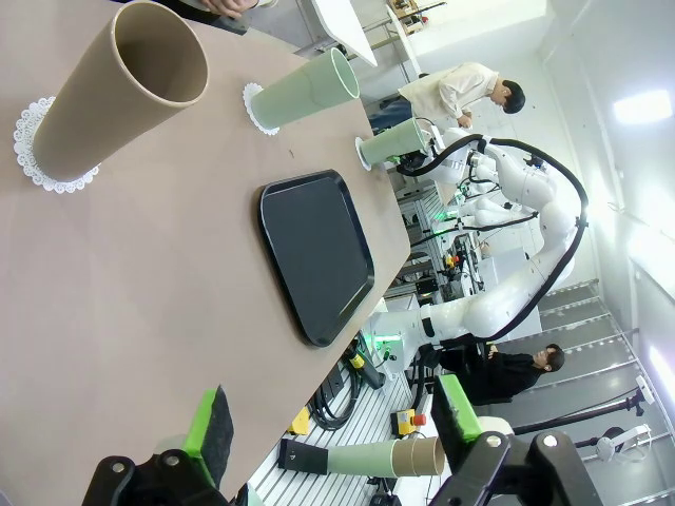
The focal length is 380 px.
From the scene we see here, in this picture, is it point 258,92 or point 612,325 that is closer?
point 258,92

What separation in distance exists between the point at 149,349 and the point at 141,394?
0.044 m

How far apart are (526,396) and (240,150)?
418.4 cm

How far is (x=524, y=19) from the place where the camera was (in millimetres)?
3156

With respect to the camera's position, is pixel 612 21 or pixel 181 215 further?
pixel 612 21

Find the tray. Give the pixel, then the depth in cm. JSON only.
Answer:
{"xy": [317, 250], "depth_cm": 65.6}

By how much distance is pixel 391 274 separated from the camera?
96.7cm

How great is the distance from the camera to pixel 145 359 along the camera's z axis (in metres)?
0.314

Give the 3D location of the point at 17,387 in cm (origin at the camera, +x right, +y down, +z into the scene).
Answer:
(-23.6, 9.5, 19.8)

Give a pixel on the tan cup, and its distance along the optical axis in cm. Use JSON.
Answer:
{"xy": [118, 89], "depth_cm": 18.3}

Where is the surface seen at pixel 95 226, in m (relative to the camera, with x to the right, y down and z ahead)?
(-0.219, -0.029, 0.298)

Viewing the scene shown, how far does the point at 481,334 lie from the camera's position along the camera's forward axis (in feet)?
3.177

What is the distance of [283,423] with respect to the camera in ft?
1.512

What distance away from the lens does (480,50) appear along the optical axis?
3685 mm

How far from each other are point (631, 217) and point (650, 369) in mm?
1653

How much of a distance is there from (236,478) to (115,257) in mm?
265

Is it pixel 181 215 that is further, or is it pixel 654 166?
pixel 654 166

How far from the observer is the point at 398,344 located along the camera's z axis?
1081 millimetres

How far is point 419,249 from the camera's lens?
2.468 m
